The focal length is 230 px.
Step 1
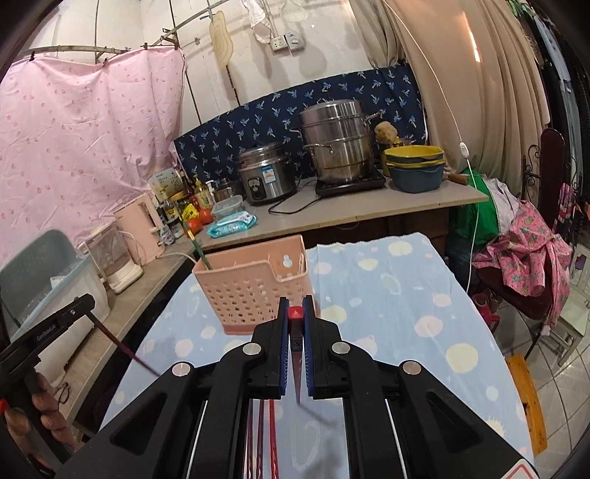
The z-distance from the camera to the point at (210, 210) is 103 cm.
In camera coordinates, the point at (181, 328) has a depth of 44 cm.
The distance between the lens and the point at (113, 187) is 75 cm.
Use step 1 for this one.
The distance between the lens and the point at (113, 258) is 61 cm.
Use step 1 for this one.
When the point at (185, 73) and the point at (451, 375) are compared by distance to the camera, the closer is the point at (451, 375).
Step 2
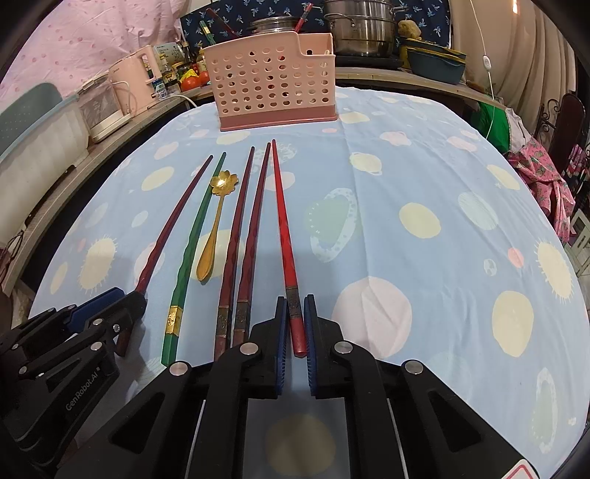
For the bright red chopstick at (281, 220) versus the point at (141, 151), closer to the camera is the bright red chopstick at (281, 220).
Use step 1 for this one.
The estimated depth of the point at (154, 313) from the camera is 55 cm.
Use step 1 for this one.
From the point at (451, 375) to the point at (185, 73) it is 179 cm.
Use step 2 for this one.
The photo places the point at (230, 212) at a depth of 18 cm.
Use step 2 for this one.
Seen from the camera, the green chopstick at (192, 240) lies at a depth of 17 cm.
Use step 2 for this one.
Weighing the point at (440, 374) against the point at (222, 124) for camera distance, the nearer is the point at (440, 374).
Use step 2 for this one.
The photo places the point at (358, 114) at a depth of 31 cm.
